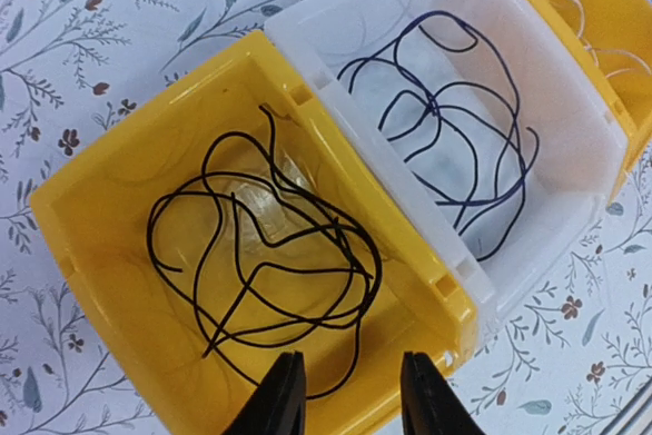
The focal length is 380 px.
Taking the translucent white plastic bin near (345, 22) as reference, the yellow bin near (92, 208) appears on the left side in the photo.
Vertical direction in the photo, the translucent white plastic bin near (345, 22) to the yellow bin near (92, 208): down.
